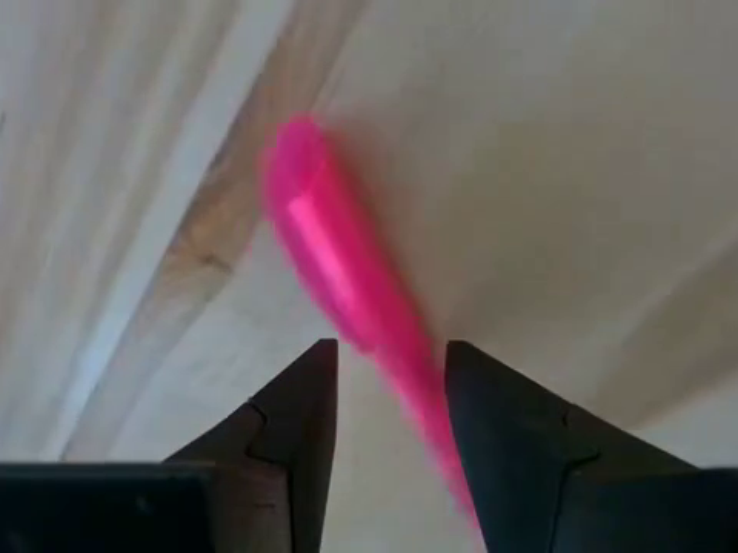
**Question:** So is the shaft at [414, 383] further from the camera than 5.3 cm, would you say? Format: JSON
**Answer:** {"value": true}

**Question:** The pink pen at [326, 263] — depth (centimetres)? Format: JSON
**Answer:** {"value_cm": 10.5}

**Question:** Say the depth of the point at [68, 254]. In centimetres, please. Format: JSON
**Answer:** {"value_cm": 11.9}

